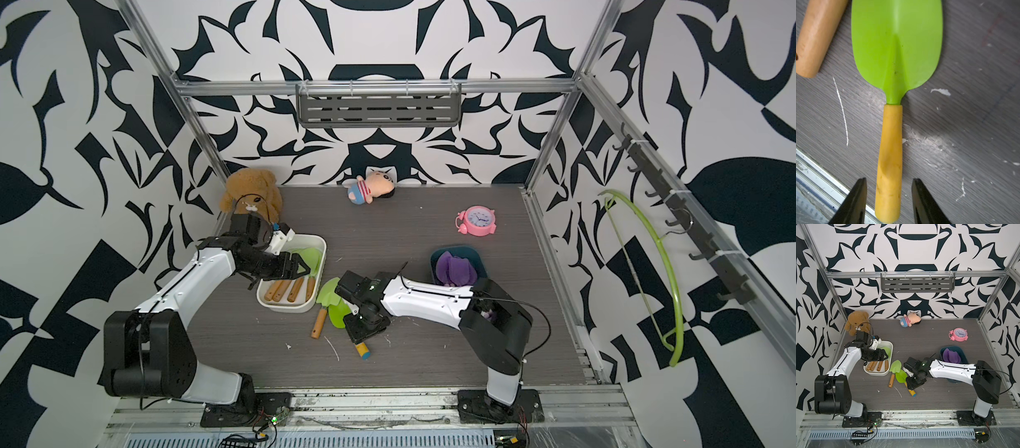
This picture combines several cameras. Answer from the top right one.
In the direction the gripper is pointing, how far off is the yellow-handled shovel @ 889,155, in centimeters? Approximately 1.8 centimeters
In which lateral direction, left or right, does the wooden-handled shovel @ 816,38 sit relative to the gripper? Left
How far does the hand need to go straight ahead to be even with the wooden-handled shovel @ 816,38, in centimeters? Approximately 5.6 centimeters
